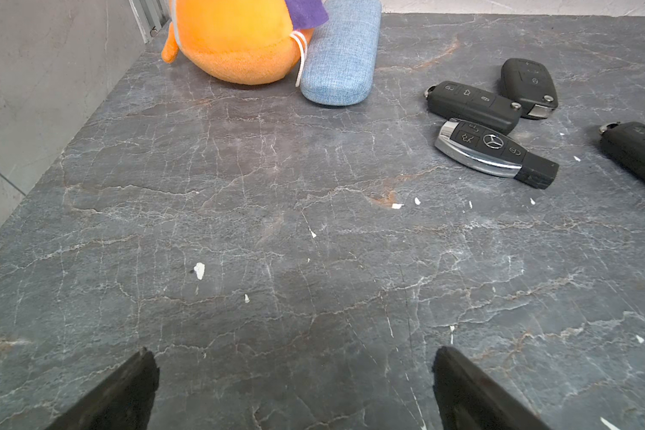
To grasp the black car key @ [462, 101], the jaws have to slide right.
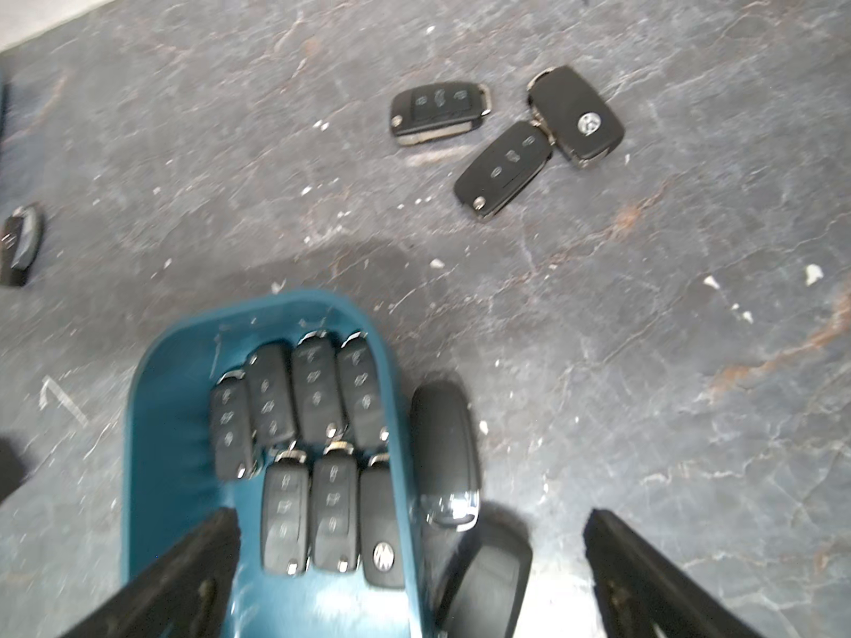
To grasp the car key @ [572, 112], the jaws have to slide right.
